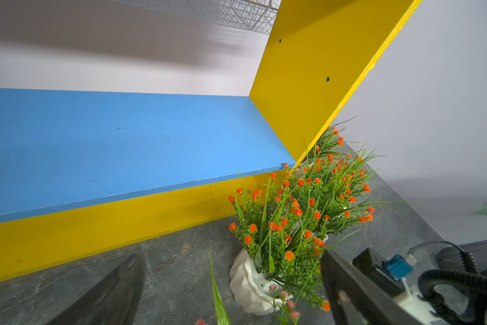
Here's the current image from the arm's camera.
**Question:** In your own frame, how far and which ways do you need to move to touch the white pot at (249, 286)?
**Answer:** 2.8cm right / 16.8cm down / 8.7cm forward

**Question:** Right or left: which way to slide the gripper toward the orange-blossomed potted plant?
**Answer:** right

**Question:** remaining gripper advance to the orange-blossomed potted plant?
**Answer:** approximately 14.3cm

